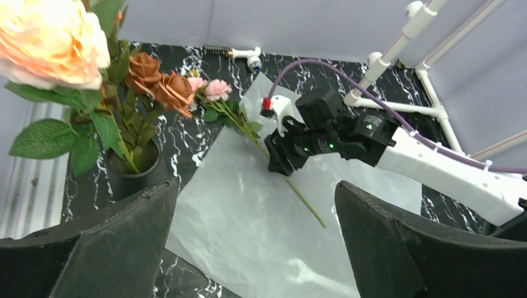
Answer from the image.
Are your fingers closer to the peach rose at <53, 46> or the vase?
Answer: the peach rose
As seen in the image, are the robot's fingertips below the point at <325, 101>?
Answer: yes
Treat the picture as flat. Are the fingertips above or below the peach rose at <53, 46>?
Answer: below
